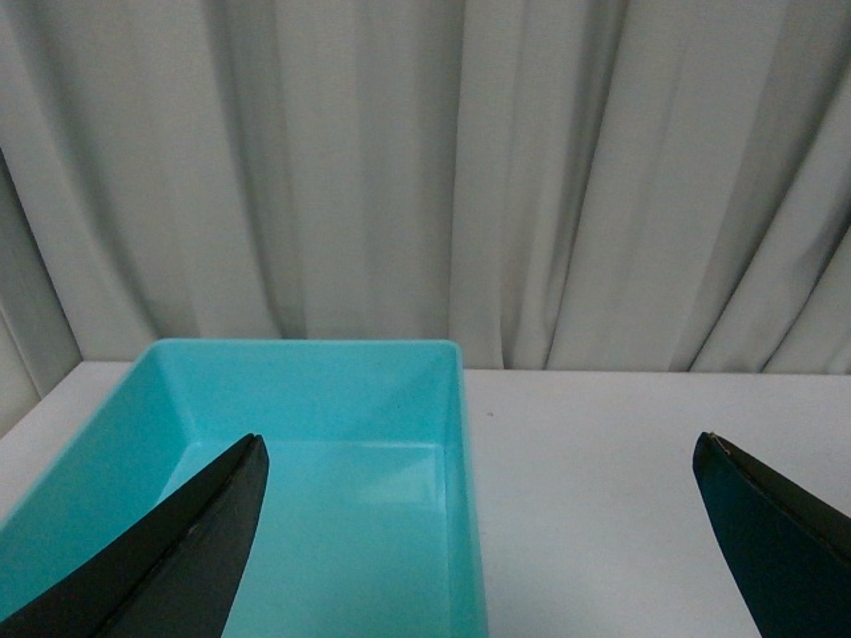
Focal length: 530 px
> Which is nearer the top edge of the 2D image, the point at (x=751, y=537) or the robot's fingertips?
the robot's fingertips
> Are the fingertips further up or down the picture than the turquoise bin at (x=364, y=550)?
up
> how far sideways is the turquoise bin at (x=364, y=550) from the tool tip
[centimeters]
left 5.0
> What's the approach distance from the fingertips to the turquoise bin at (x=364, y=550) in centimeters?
16.3
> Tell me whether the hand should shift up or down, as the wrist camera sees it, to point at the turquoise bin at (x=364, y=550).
down
